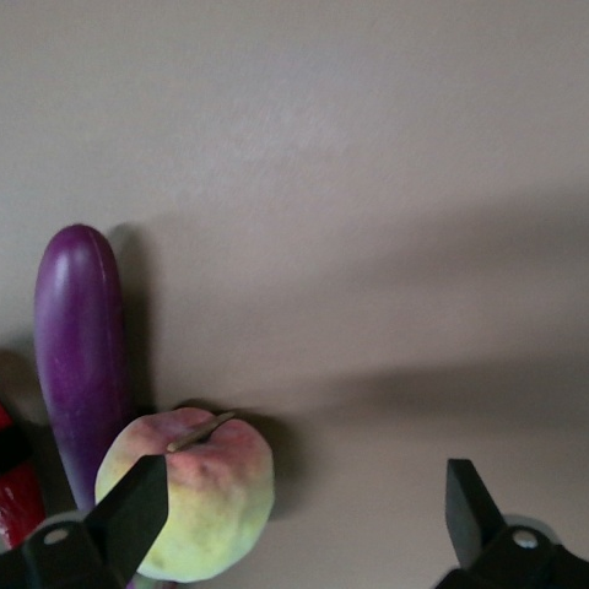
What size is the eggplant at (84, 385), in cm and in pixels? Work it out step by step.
Real size ~ 12.4 cm
Opposite edges: (67, 227), (95, 479)
Size in the image = sqrt((95 - 67)**2 + (479 - 227)**2) = 254 px
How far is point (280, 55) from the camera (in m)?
0.206
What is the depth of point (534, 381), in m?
0.217
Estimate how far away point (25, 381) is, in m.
0.275
